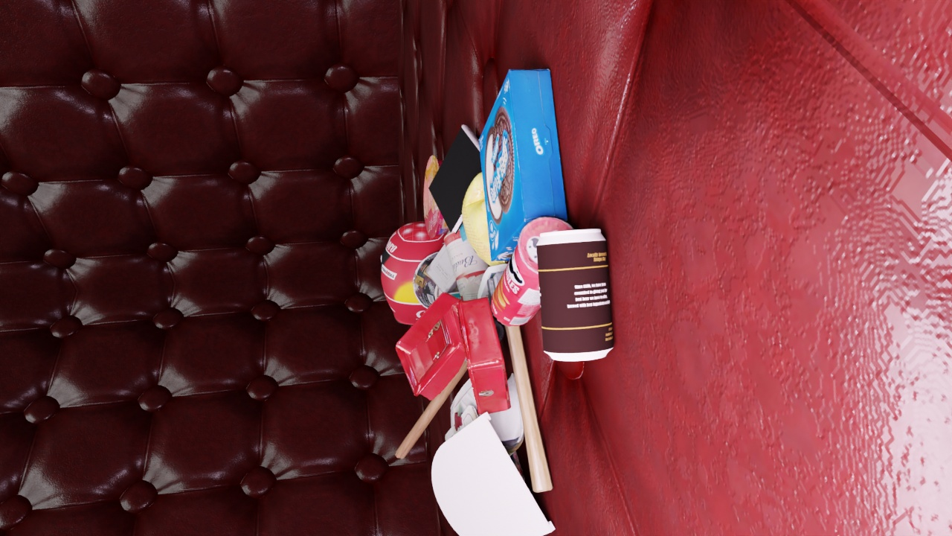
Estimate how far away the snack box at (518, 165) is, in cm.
92.5
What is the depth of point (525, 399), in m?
0.991
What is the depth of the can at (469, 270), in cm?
125.1
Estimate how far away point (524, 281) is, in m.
0.839
